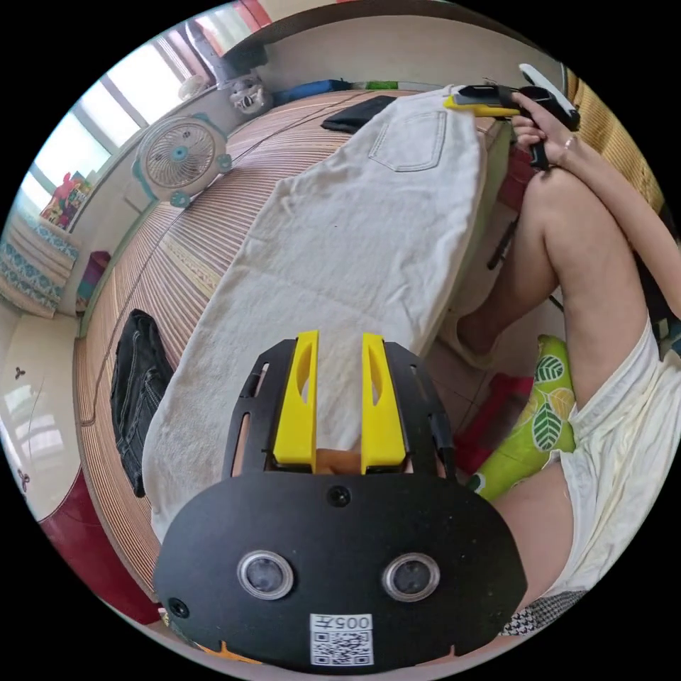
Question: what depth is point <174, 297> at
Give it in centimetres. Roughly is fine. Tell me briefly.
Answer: 39 cm.

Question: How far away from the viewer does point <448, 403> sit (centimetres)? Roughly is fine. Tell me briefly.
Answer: 80 cm.

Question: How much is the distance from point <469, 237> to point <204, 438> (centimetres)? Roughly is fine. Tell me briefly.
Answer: Best guess: 57 cm.

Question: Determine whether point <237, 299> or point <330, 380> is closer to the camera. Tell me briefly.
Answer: Closer: point <330, 380>

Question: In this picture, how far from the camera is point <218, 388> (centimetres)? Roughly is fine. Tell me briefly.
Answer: Maybe 28 cm.

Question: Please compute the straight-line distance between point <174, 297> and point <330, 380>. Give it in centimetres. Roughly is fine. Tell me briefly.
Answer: The distance is about 46 cm.

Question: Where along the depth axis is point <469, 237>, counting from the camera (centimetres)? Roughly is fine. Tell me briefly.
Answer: The camera is 28 cm from point <469, 237>.

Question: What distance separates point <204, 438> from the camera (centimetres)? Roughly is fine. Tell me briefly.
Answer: It's 26 cm away.

